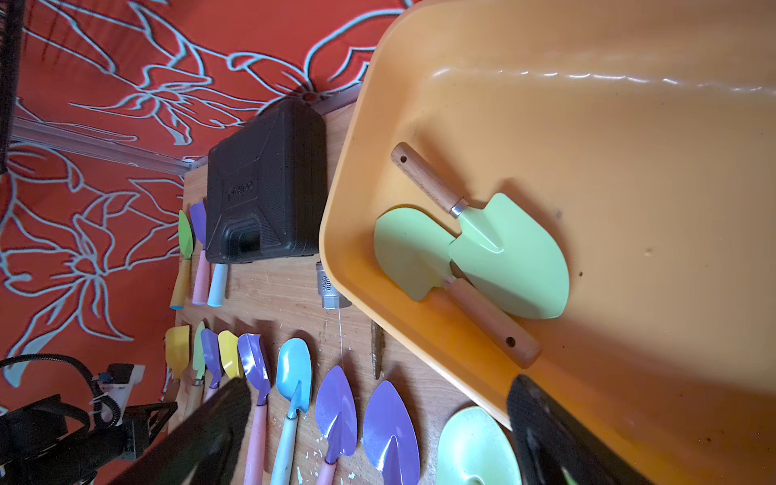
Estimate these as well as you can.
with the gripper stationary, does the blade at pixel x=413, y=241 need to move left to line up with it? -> yes
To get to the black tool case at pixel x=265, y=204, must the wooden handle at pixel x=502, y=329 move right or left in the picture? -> left
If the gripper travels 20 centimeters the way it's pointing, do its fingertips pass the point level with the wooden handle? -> yes
